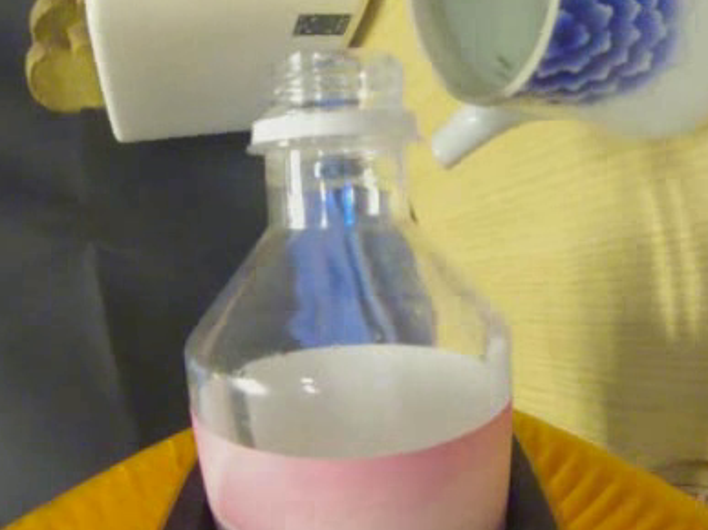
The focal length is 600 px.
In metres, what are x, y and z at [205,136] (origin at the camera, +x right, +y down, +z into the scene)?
(-0.118, -0.113, 0.439)

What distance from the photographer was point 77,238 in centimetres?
40.4

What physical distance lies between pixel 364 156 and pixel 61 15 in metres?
0.300

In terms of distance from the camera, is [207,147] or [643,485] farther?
[207,147]

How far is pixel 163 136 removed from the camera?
1.272ft

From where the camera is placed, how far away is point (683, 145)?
15.9cm

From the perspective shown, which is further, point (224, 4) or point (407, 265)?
point (224, 4)

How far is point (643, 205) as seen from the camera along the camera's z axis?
181 millimetres

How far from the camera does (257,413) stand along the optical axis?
9.3 centimetres

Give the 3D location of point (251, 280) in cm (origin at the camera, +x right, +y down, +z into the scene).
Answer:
(-1.8, 0.3, 10.3)

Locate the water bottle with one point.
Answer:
(354, 421)

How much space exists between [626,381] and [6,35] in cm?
49.7

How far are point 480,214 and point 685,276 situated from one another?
0.123 m

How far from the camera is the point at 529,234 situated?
243 mm

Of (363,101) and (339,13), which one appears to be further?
(339,13)

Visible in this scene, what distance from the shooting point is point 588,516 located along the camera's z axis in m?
0.096

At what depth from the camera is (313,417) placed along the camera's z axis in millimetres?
90

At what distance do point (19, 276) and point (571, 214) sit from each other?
37.8 cm
